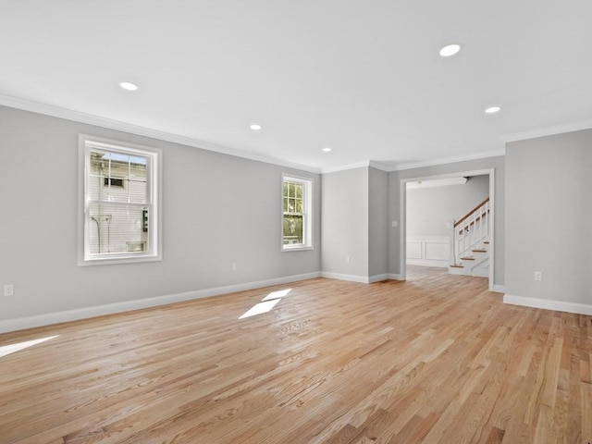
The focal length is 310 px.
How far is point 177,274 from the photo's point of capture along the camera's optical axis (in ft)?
15.4

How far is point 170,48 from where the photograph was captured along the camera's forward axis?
7.91 feet

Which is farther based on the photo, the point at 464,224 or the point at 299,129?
the point at 464,224

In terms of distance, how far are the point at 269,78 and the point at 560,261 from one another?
14.7 ft

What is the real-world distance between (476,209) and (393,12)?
719cm

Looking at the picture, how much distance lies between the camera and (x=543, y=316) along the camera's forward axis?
394 cm

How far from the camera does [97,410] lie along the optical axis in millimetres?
1875

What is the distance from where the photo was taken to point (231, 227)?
5438 millimetres

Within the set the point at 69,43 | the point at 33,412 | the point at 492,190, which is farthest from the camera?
the point at 492,190

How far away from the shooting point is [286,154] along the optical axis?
580 centimetres

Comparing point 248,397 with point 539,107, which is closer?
point 248,397

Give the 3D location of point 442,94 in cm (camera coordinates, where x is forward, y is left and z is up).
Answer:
(321, -152, 132)

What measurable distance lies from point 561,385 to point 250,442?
2.21 meters

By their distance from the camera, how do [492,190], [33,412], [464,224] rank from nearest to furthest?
1. [33,412]
2. [492,190]
3. [464,224]

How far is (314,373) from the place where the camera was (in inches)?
93.3

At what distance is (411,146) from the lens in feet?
17.3

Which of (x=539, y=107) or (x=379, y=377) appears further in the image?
(x=539, y=107)

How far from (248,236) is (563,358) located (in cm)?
450

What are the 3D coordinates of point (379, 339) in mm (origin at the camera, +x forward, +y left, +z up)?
(3090, -838, -1180)

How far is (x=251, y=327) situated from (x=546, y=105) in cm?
417

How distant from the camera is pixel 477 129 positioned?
4355 mm

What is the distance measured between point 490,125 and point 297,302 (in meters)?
3.66

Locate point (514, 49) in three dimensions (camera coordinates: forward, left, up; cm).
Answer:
(238, -169, 133)
